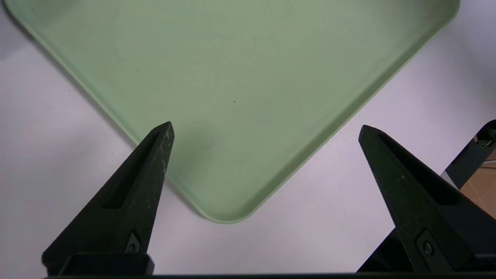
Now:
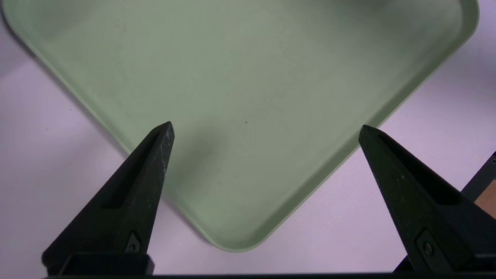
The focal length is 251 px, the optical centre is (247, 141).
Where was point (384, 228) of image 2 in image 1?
[370, 203]
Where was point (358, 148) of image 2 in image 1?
[343, 126]
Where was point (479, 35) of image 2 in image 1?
[463, 17]
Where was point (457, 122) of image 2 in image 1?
[441, 102]
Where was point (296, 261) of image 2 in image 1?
[285, 234]
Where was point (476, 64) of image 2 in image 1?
[460, 46]
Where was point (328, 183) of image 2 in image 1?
[315, 160]
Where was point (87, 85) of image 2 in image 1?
[83, 66]
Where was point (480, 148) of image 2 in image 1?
[464, 128]
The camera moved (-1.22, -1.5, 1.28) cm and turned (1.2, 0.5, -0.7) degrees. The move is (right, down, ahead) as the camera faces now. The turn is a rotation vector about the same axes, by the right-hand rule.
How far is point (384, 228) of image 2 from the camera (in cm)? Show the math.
In image 1: (370, 203)
Lens distortion: small
Corrected for the turn = (370, 203) rotated by (-1.2, -0.5, 0.7) degrees = (367, 210)
Disparity in y = 210 - 228 = -18 px
Pixels from centre = 210 - 141 = 69 px
Depth = (focal length * move down - pixels from centre * move ahead) / disparity = (251 * (-1.5) - 69 * 1.28) / (-18) = (-376.5 - 88.32) / (-18) = -464.82 / (-18) = 25.8 cm
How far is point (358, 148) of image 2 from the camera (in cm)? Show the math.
In image 1: (343, 126)
Lens distortion: small
Corrected for the turn = (343, 126) rotated by (-1.2, -0.5, 0.7) degrees = (341, 132)
Disparity in x = 341 - 358 = -17 px
Pixels from centre = 341 - 247 = 94 px
Depth = (focal length * move right - pixels from centre * move ahead) / disparity = (251 * (-1.22) - 94 * 1.28) / (-17) = (-306.22 - 120.32) / (-17) = -426.54 / (-17) = 25.1 cm
